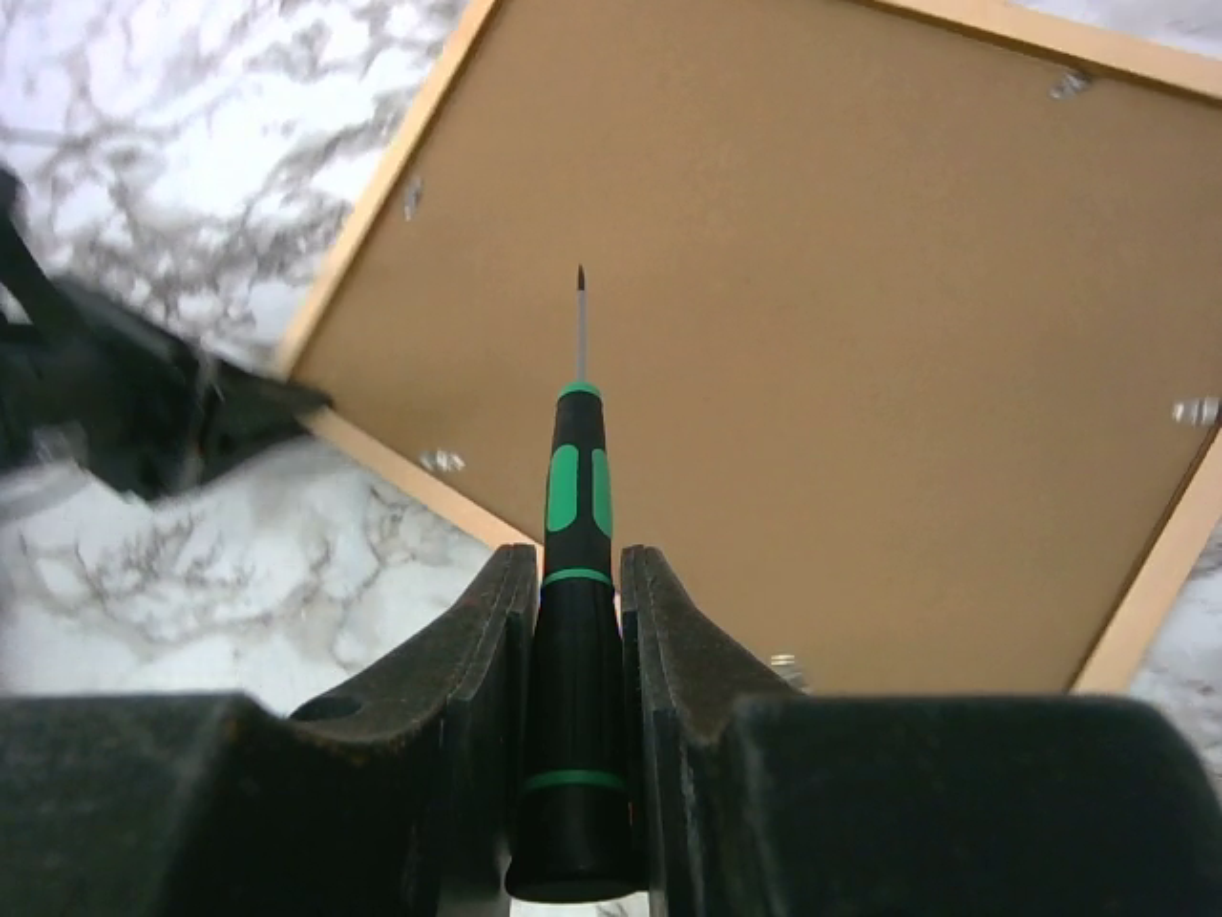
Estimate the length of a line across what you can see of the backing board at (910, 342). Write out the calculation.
Actual size ≈ 41.8 cm
Edges: (450, 93), (1179, 487)
Size in the image = √((1179 - 450)² + (487 - 93)²) = 829 px
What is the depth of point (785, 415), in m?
0.35
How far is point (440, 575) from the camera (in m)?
0.40
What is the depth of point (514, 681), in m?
0.08
